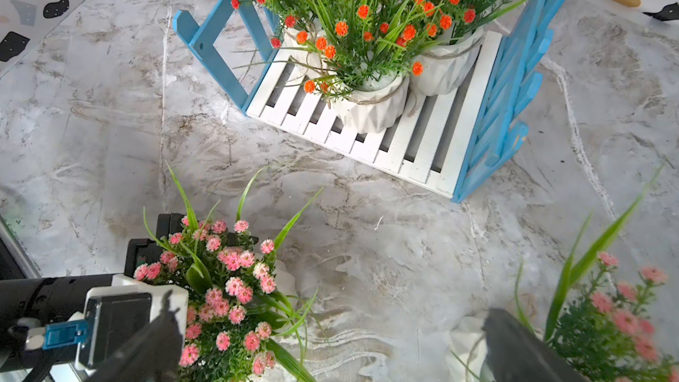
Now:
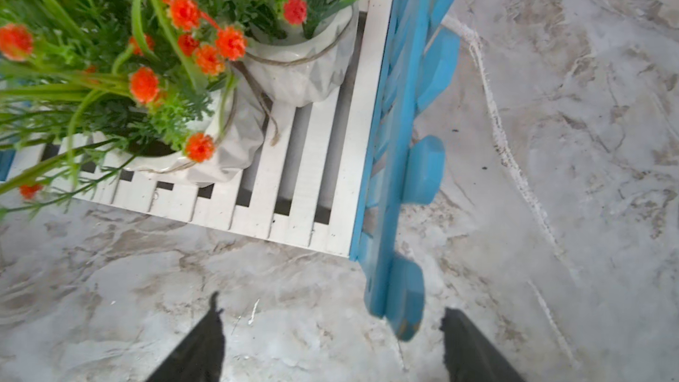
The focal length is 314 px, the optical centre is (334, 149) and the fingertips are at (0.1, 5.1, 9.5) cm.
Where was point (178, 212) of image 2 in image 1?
[342, 147]
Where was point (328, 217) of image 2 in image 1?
[440, 169]
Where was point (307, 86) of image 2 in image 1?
[442, 79]
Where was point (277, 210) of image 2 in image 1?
[406, 158]
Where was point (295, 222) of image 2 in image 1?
[417, 166]
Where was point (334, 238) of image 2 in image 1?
[443, 181]
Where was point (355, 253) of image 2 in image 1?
[457, 194]
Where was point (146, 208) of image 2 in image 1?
[323, 141]
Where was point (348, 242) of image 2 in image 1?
[453, 185]
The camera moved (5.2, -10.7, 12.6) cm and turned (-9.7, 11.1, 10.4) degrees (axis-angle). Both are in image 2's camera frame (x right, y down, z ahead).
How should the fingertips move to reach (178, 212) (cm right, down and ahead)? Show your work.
Match in image 1: (342, 147)
Lens distortion: small
With the camera's turn undone = (342, 147) rotated by (9.7, -11.1, -10.4) degrees = (275, 97)
Disparity in y = 97 - 212 = -115 px
Pixels from centre = 97 - 149 = -52 px
Depth = (focal length * move down - pixels from centre * move ahead) / disparity = (314 * (-10.7) - (-52) * 12.6) / (-115) = (-3359.8 - (-655.2)) / (-115) = -2704.6 / (-115) = 23.5 cm
Right of the camera: about -11.7 cm
Down from the camera: about 4.4 cm
From the fingertips = (right, down, depth) - fingertips = (-11.7, 4.4, 23.5) - (0.1, 5.1, 9.5) = (-11.8, -0.7, 14.0) cm
Would the fingertips close on that exact spot? no
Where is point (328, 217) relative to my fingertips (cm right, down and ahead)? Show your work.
Match in image 1: (440, 169)
Lens distortion: small
With the camera's turn undone = (440, 169) rotated by (9.7, -11.1, -10.4) degrees = (373, 103)
Disparity in y = 103 - 217 = -114 px
Pixels from centre = 103 - 149 = -46 px
Depth = (focal length * move down - pixels from centre * move ahead) / disparity = (314 * (-10.7) - (-46) * 12.6) / (-114) = (-3359.8 - (-579.6)) / (-114) = -2780.2 / (-114) = 24.4 cm
Right of the camera: about -0.5 cm
Down from the camera: about 5.0 cm
From the fingertips = (right, down, depth) - fingertips = (-0.5, 5.0, 24.4) - (0.1, 5.1, 9.5) = (-0.6, -0.1, 14.9) cm
Would the fingertips close on that exact spot? no
